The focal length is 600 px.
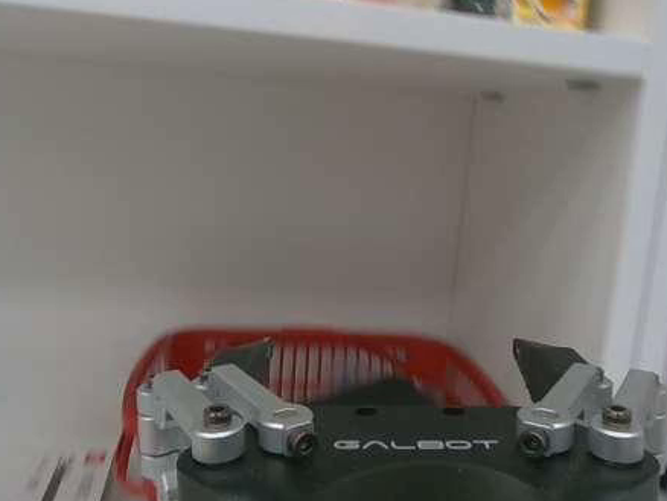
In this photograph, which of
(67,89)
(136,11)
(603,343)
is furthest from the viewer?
(67,89)

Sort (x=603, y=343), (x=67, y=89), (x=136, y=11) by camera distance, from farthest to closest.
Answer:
1. (x=67, y=89)
2. (x=603, y=343)
3. (x=136, y=11)

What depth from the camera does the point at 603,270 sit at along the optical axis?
31.7 centimetres

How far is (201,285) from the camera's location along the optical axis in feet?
1.729

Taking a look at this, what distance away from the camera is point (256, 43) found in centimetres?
29.6

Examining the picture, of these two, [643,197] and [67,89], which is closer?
[643,197]

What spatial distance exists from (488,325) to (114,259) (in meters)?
0.312

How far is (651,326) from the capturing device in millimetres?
318

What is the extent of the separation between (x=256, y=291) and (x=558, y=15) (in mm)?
336

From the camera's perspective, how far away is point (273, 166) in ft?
1.671

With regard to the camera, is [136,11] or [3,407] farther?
[3,407]

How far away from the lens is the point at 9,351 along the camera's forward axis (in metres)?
0.520

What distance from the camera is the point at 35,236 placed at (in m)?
0.500

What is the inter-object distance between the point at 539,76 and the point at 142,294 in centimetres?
36.8

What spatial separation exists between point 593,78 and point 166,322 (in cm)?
39.3

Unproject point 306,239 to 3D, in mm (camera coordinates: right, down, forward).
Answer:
(-23, -10, 529)

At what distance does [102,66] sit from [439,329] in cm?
36.9

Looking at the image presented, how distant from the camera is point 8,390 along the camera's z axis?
528 mm

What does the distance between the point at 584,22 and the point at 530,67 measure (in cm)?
5.6

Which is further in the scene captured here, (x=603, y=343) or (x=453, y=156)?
(x=453, y=156)

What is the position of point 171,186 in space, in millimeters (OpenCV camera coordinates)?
(-135, -54, 503)

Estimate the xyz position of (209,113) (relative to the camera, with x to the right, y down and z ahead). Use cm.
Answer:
(-10.2, -11.3, 49.2)

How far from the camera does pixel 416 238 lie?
54.0 cm
